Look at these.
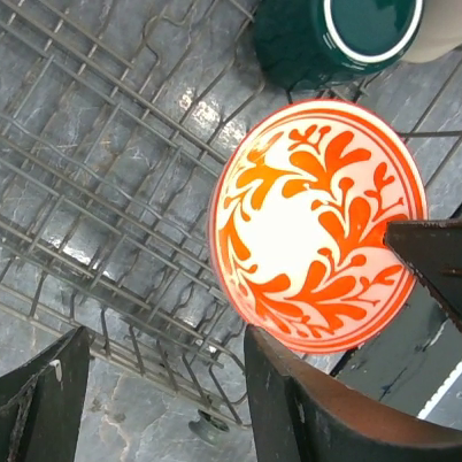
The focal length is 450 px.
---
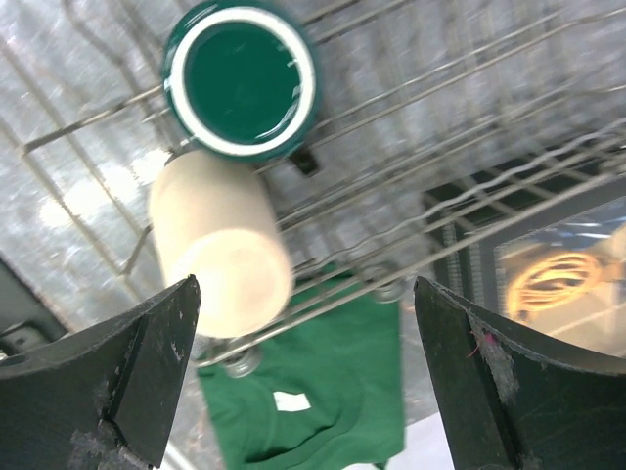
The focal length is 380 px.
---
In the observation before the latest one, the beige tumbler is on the right.
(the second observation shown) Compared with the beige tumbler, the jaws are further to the right in the image.
